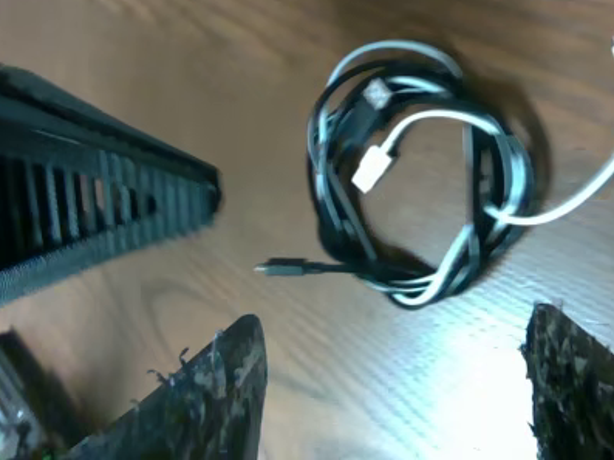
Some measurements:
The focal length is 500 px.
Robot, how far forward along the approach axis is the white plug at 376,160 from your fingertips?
about 7.4 inches
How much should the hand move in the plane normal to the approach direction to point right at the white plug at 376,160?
left by 0.2 inches, then down by 1.4 inches
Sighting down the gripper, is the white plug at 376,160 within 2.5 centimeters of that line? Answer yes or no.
no
